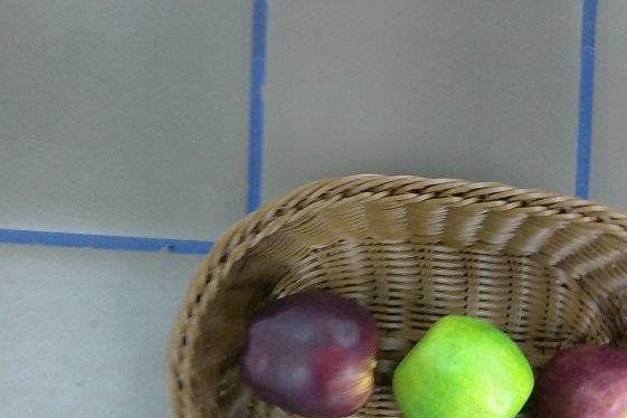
[INFO] the dark purple-maroon apple at (x=311, y=341) width, estimated: 77 millimetres
[INFO] the dark purple-maroon apple at (x=311, y=341) ↔ the light-brown woven wicker basket at (x=562, y=271) distance: 188 millimetres
